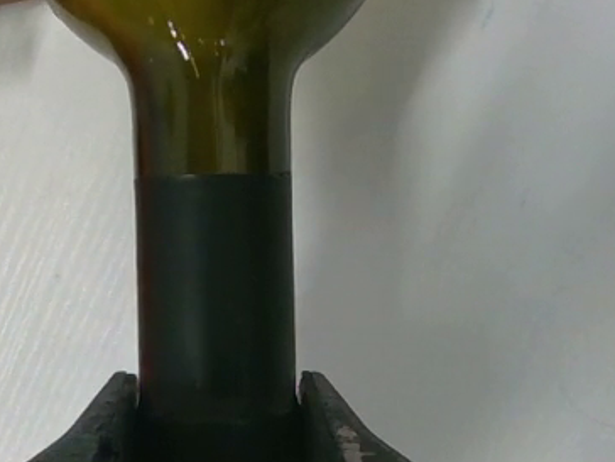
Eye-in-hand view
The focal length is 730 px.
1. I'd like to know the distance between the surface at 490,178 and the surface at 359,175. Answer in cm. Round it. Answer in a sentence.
The vector from the surface at 490,178 to the surface at 359,175 has a length of 3 centimeters.
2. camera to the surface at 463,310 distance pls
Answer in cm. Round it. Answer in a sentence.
The surface at 463,310 is at a depth of 18 centimeters.
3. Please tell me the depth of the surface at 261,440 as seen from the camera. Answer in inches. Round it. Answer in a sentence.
From where the picture was taken, the surface at 261,440 is about 5 inches away.
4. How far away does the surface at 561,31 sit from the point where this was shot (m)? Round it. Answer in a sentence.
The z-distance from the camera to the surface at 561,31 is 0.18 meters.
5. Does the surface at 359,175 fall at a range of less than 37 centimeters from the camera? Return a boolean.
true
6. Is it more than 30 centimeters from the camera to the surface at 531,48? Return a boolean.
false
